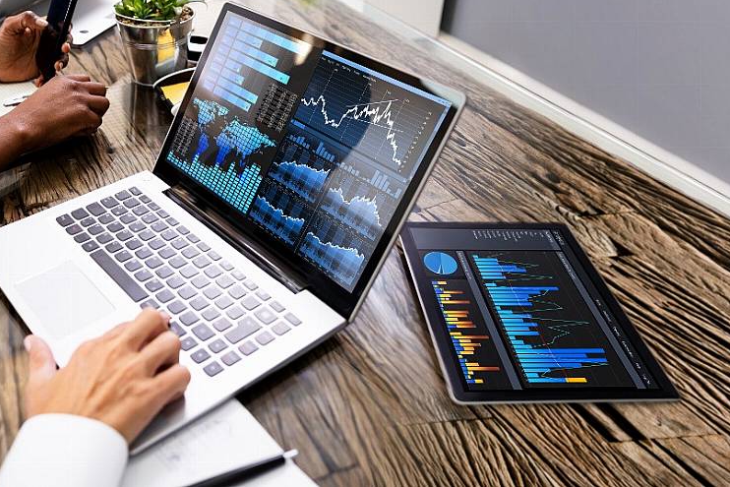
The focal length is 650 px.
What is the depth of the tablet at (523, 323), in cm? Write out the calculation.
Edges: (403, 229), (678, 396)
Real span ≈ 34.2 cm
Apparent span = √((678 − 403)² + (396 − 229)²) = 322 px
Distance from the camera = focal length × real span ÷ apparent span = 650 × 34.2 ÷ 322 = 69.0 cm
